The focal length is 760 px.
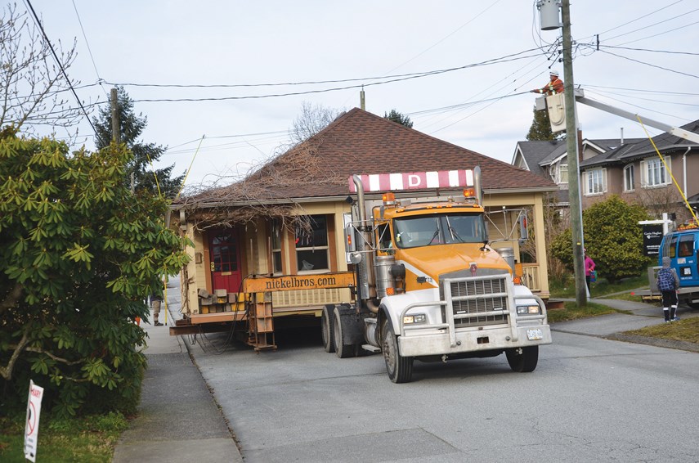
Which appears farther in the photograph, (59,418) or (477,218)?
(477,218)

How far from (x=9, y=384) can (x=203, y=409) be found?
8.39 ft

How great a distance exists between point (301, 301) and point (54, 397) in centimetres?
941

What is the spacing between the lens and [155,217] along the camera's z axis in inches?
383

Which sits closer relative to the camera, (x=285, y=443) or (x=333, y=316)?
(x=285, y=443)

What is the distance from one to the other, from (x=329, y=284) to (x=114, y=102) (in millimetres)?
11859

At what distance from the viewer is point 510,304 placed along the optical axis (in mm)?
11656

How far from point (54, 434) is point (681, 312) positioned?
16.9 meters

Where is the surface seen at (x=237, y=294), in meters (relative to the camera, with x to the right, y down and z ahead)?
(-2.76, 1.54, 18.78)

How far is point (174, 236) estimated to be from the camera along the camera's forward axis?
30.6 feet

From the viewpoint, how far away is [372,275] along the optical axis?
551 inches

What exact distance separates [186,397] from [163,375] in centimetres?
313

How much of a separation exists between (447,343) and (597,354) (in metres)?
4.28

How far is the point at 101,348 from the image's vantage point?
9422mm

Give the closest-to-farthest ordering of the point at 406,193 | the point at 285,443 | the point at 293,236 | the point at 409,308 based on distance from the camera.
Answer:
the point at 285,443 → the point at 409,308 → the point at 406,193 → the point at 293,236

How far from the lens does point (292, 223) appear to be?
19.9 m

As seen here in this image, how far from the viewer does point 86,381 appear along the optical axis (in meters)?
9.38

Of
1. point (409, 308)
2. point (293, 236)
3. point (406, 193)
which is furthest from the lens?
point (293, 236)

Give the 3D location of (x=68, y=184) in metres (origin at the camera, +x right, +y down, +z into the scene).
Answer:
(-3.29, -0.55, 8.92)

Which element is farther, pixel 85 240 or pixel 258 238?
pixel 258 238

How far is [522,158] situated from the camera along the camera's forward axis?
6025cm

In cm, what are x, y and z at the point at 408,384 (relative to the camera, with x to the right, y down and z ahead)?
(91, 238, 1184)

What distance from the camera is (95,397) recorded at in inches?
381
